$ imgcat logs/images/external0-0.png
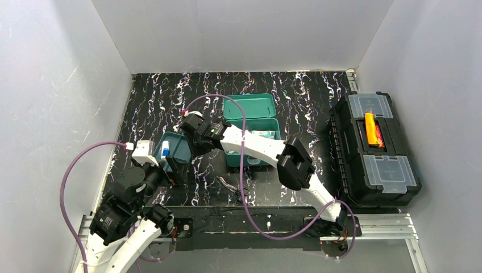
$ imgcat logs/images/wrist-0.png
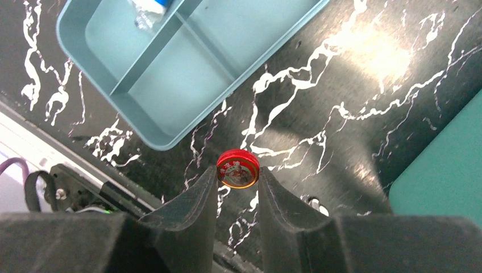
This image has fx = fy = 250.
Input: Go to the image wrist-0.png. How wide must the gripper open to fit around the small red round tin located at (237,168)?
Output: 24 mm.
